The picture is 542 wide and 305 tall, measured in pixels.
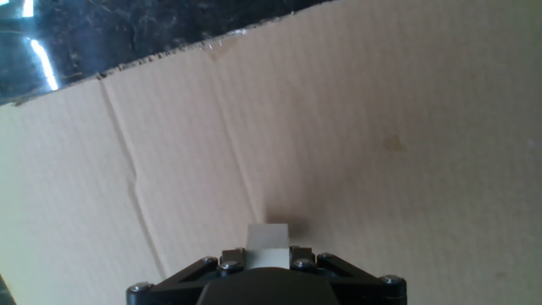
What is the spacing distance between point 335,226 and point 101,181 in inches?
7.28

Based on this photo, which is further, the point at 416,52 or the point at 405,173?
the point at 405,173

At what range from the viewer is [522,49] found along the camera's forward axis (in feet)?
0.816

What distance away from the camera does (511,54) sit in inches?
9.85

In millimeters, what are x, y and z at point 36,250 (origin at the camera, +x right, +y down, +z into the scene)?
(-197, 84, 320)

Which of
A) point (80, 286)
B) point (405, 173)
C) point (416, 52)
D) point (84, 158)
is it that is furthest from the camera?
point (80, 286)

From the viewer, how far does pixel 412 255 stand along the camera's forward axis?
292 mm

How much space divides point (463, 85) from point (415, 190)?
0.260ft

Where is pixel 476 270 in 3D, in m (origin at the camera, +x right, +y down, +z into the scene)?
(0.153, 0.092, 0.290)

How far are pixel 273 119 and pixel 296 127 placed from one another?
0.018 metres

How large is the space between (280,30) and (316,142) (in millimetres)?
82

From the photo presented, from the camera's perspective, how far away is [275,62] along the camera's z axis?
0.266 m

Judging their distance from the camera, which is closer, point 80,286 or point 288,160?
point 288,160

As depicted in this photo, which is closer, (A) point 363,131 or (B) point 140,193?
(A) point 363,131

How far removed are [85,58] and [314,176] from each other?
0.622 feet

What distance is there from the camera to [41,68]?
0.941 feet

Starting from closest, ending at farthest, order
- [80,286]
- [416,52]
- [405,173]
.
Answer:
[416,52]
[405,173]
[80,286]

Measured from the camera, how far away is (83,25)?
277 mm

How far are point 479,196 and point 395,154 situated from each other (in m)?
0.067

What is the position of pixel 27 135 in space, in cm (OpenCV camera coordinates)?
(-18.9, -1.1, 29.6)

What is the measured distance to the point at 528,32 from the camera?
24.6 centimetres

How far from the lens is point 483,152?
0.267 meters

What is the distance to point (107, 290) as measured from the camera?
325 mm
